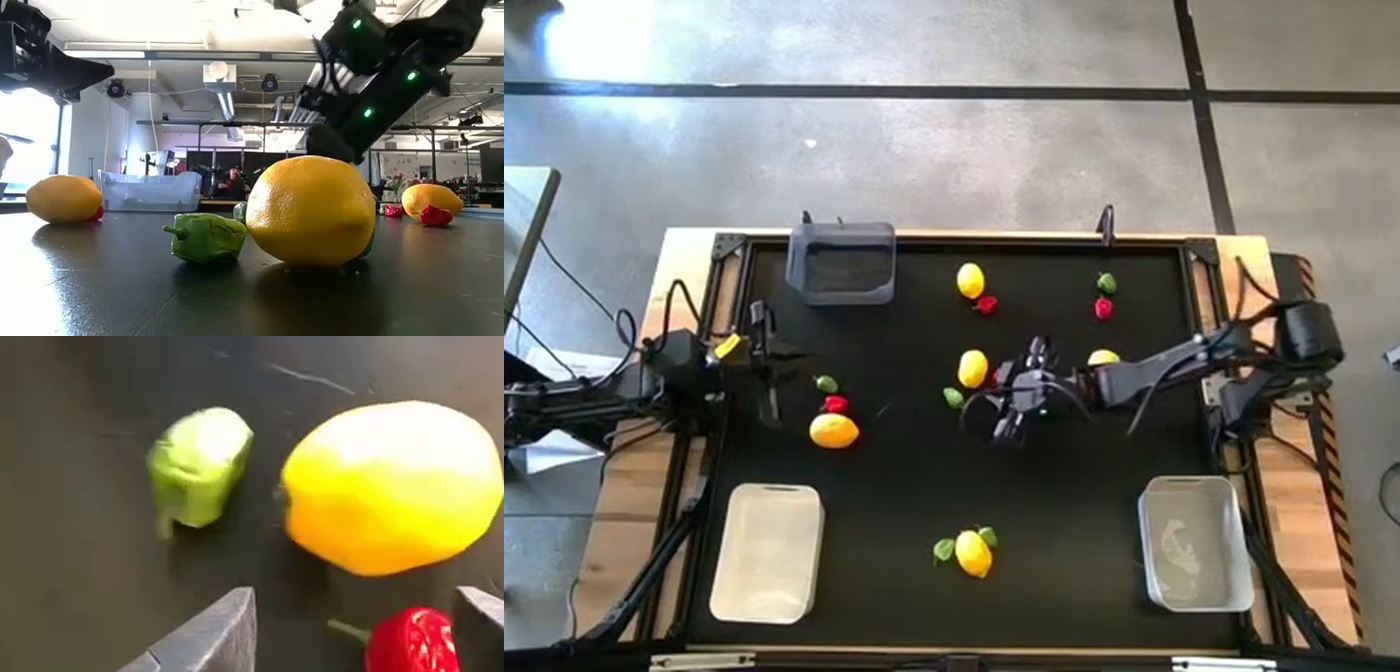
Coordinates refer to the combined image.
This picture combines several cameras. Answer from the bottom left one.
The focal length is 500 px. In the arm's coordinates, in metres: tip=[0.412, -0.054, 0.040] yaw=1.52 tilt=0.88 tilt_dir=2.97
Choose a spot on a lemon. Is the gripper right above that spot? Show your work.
Lemon: at (391, 485)
Where the gripper would land: (328, 660)
Error right in the picture ≈ 0.007 m
Error up in the picture ≈ 0.032 m
Picture right, in the arm's axes = (cos(yaw), sin(yaw)) = (cos(1.52), sin(1.52)) = (0.051, 0.999)
Picture up, in the arm's axes = (-sin(yaw), cos(yaw)) = (-0.999, 0.051)
Move = error right * picture right + error up * picture up = 0.007 * (0.051, 0.999) + 0.032 * (-0.999, 0.051) = (-0.032, 0.009) m
Goal = tip + move = (0.412, -0.054) + (-0.032, 0.009) = (0.380, -0.045) m
Length of the move = sqrt((-0.032)^2 + 0.009^2) = 0.033 m
Lined up (within 0.02 m)? 0.033 >= 0.02, so no
